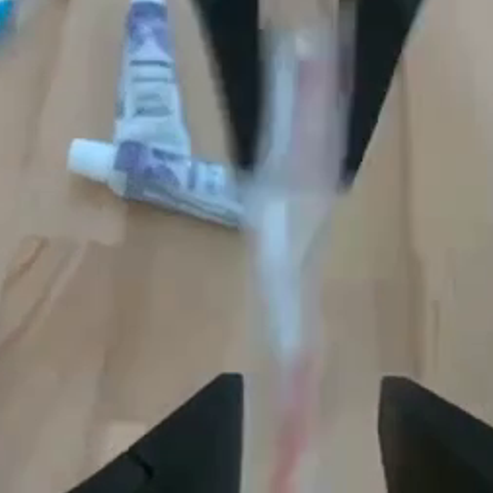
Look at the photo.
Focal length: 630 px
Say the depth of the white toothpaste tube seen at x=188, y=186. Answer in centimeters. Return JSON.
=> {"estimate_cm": 28}
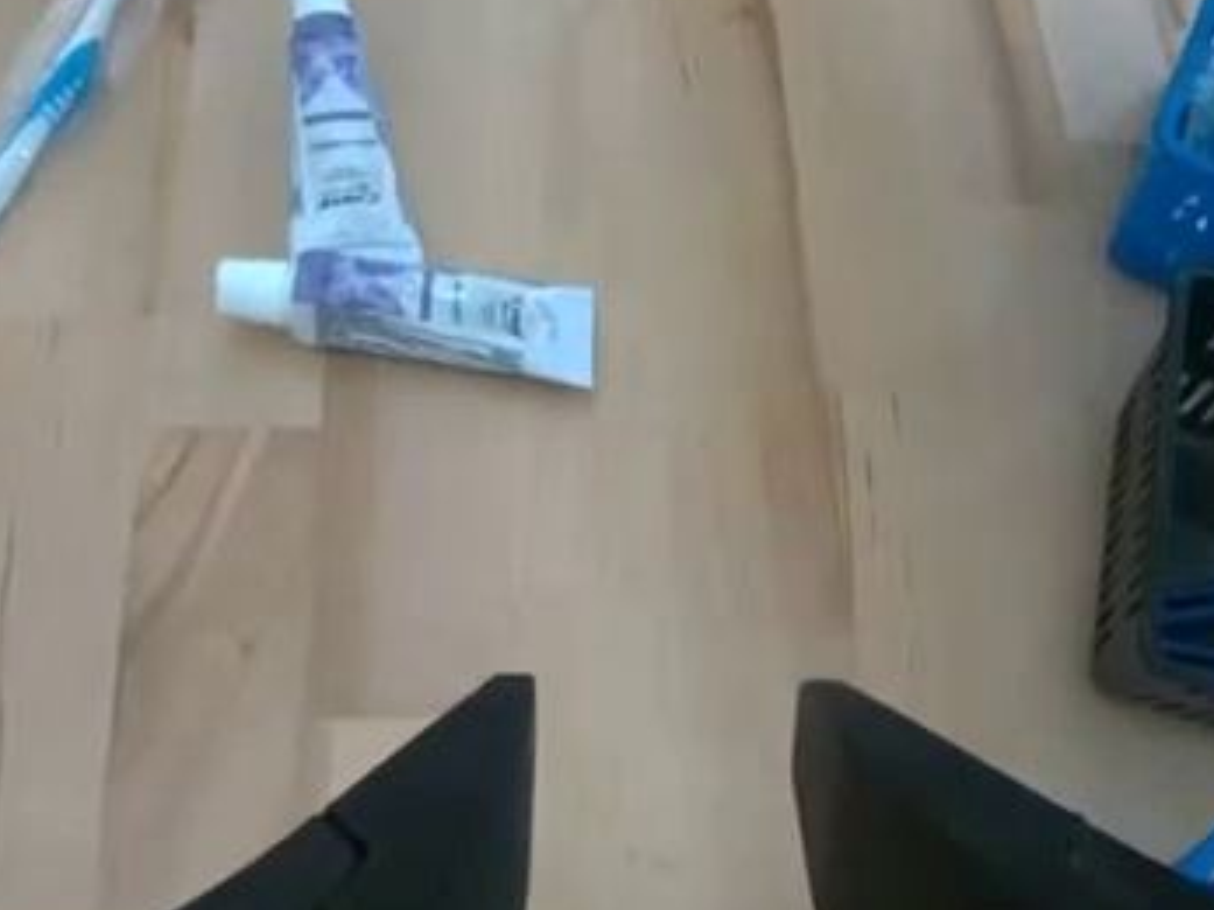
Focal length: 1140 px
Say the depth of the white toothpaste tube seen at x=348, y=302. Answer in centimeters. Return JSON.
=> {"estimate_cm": 29}
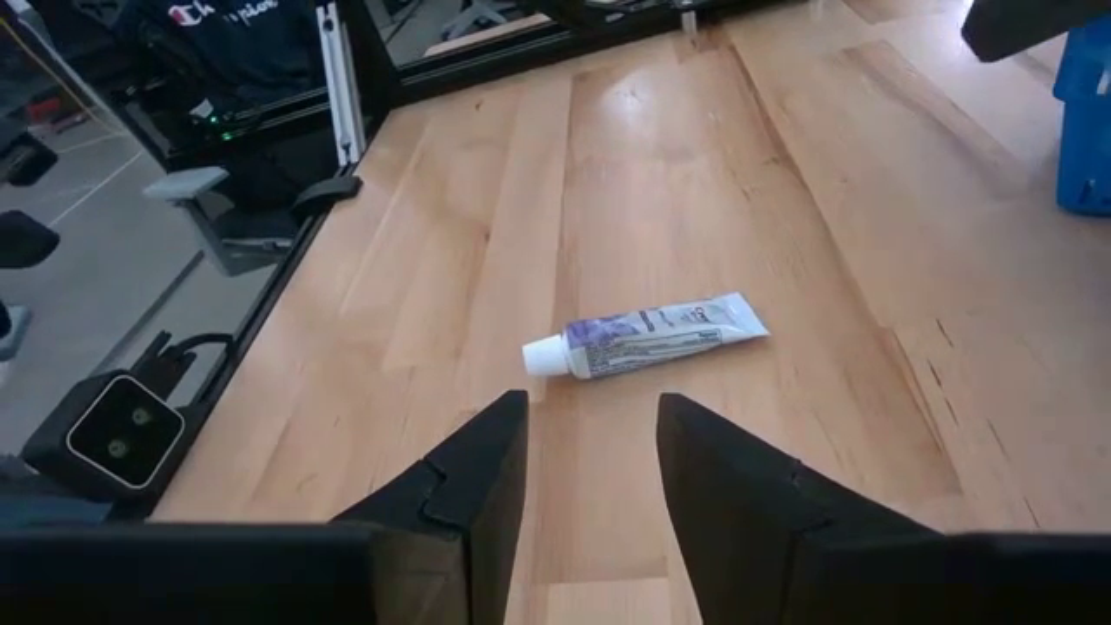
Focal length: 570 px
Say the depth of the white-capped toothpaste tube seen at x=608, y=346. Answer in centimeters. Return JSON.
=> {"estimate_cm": 24}
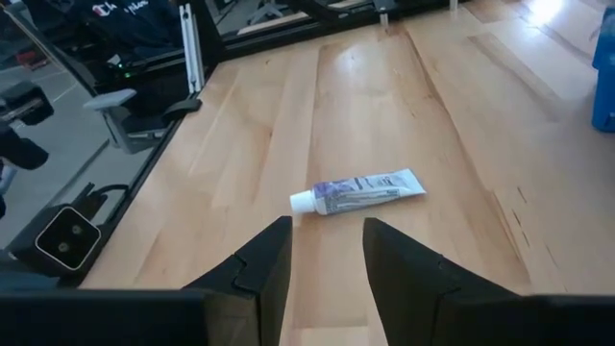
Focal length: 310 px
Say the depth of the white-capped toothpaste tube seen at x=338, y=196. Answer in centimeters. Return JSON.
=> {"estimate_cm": 24}
